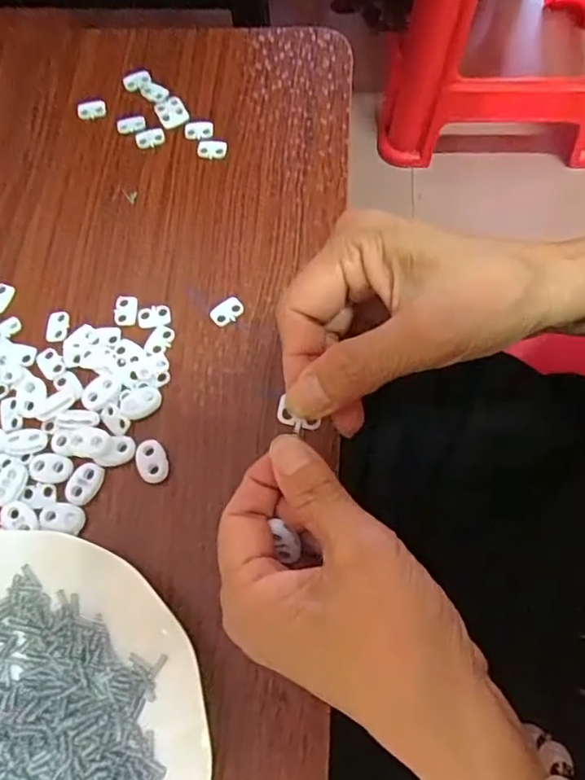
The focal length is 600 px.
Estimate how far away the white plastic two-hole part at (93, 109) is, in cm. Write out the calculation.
Endpoints: (77, 113), (106, 108)
True size ≈ 2.0 cm
Apparent size = √((106 - 77)² + (113 - 108)²) = 29 px
Distance from the camera = focal length · true size / apparent size = 600 · 2.0 / 29 = 41.4 cm
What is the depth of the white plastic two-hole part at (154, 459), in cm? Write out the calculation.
Endpoints: (152, 439), (152, 485)
True size ≈ 2.4 cm
Apparent size = 485 - 439 = 46 px
Distance from the camera = focal length · true size / apparent size = 600 · 2.4 / 46 = 31.3 cm
